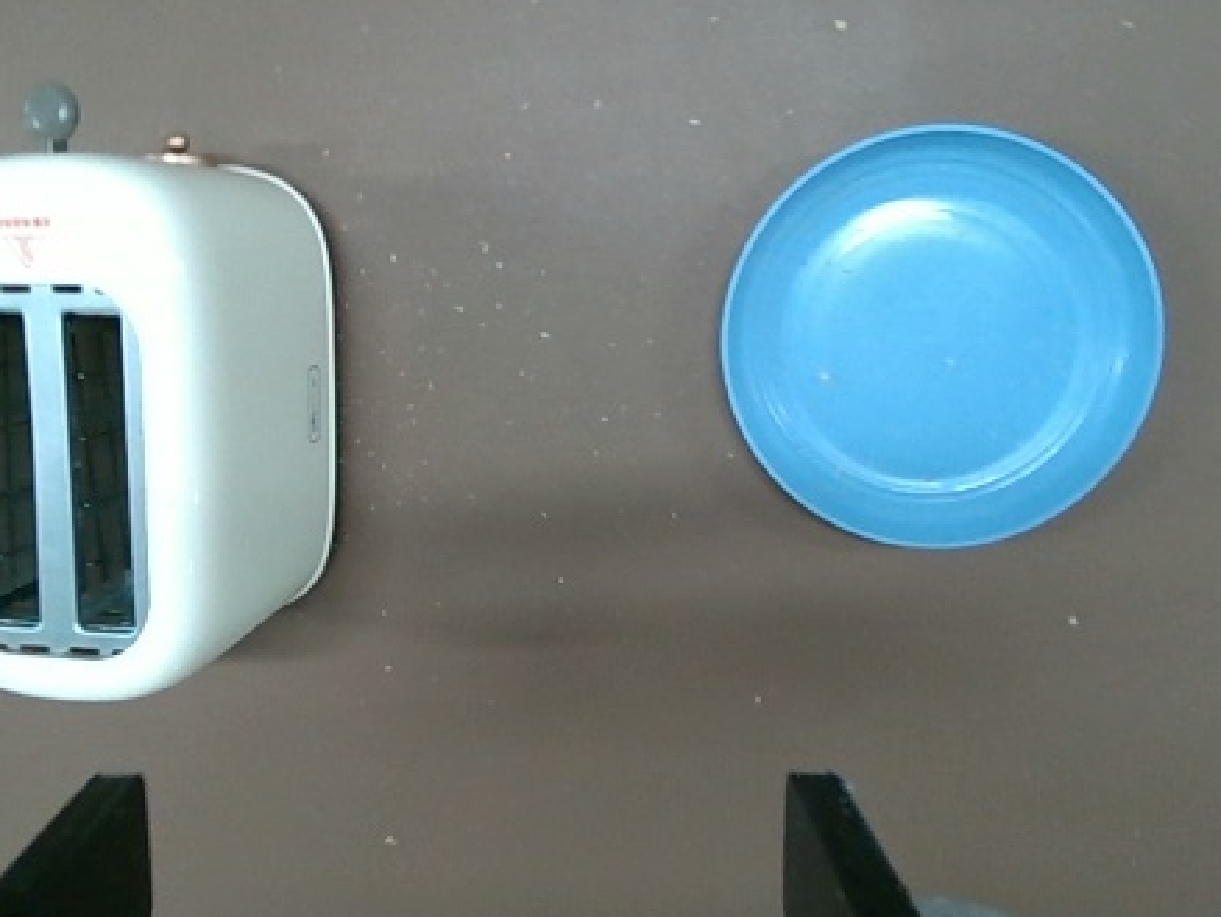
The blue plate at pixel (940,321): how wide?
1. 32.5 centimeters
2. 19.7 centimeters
2
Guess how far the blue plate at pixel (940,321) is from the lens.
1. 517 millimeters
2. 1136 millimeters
1
